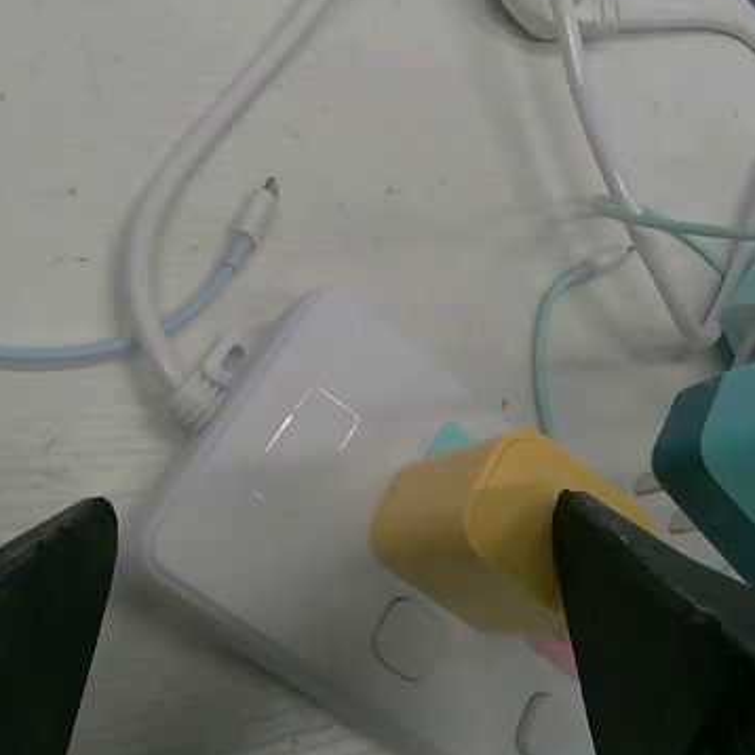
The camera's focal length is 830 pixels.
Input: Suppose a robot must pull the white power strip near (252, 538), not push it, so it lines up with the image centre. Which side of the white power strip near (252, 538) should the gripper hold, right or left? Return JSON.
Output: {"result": "right"}
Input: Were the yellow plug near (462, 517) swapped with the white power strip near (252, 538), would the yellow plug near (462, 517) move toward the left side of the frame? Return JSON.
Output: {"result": "yes"}
